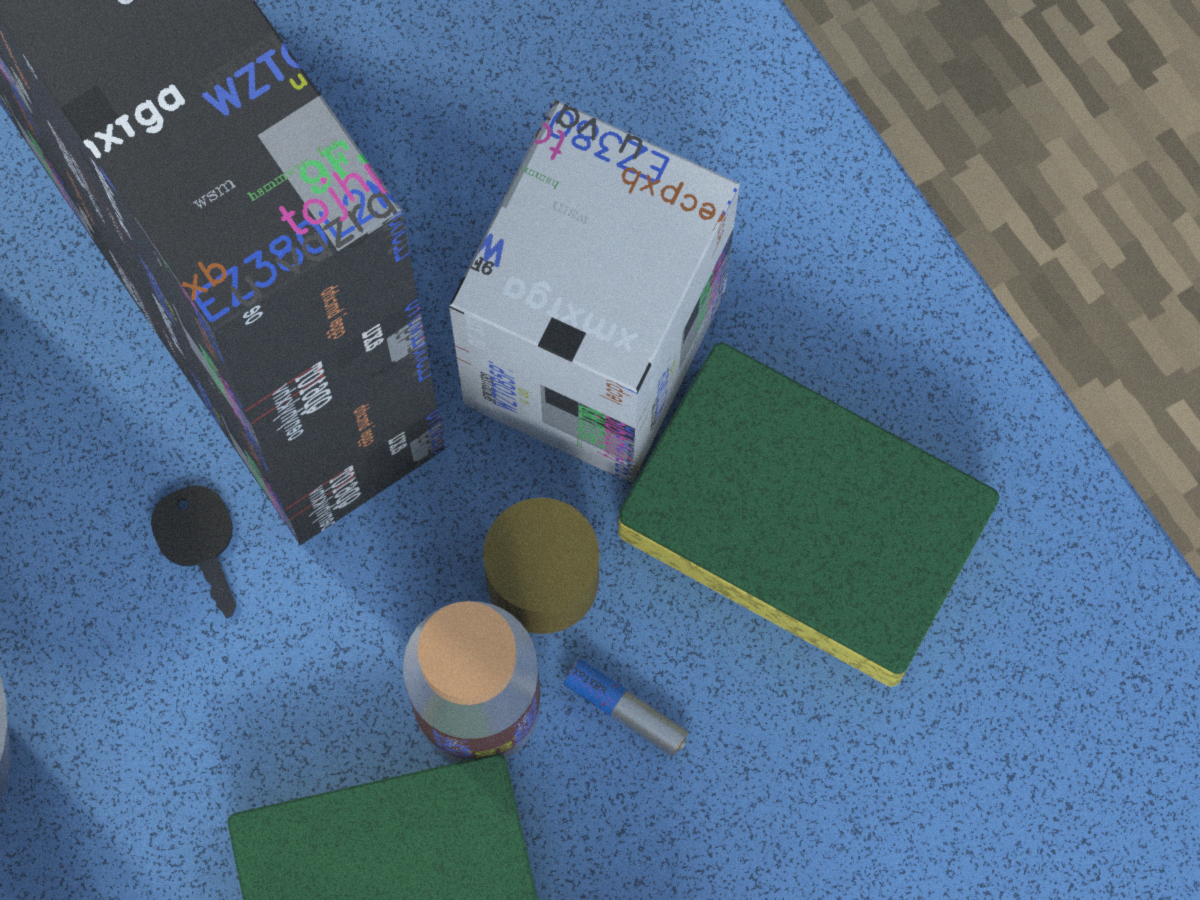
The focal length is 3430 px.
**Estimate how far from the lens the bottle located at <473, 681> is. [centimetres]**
104.8 centimeters.

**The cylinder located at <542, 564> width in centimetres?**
Roughly 3.7 centimeters.

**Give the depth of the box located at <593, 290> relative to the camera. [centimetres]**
Around 105.2 centimeters.

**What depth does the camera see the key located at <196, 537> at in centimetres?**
Somewhere near 116.1 centimeters.

